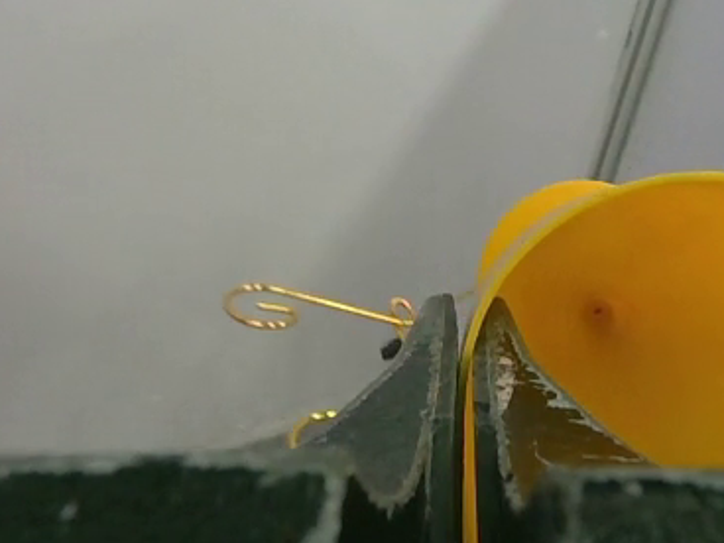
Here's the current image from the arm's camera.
From where the camera stands, is the point at x=667, y=435 or the point at x=150, y=323 closer?
1: the point at x=667, y=435
2: the point at x=150, y=323
1
From where the camera stands, is the point at x=46, y=38 or the point at x=427, y=357 closer?
1: the point at x=427, y=357
2: the point at x=46, y=38
1
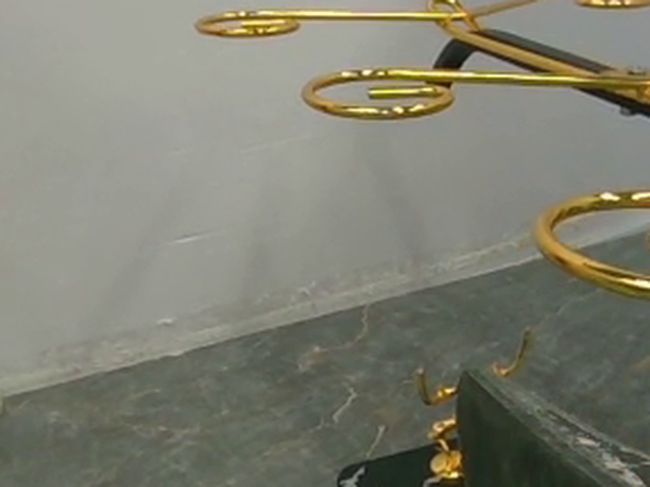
From where the camera stands, is the point at x=275, y=55 or the point at x=404, y=313 closer?
1: the point at x=404, y=313
2: the point at x=275, y=55
2
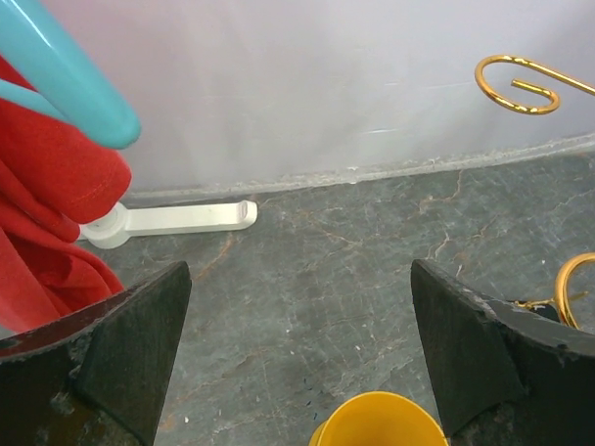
From where the camera stands, is the point at x=557, y=403 or the point at x=283, y=308 closer?
1: the point at x=557, y=403
2: the point at x=283, y=308
1
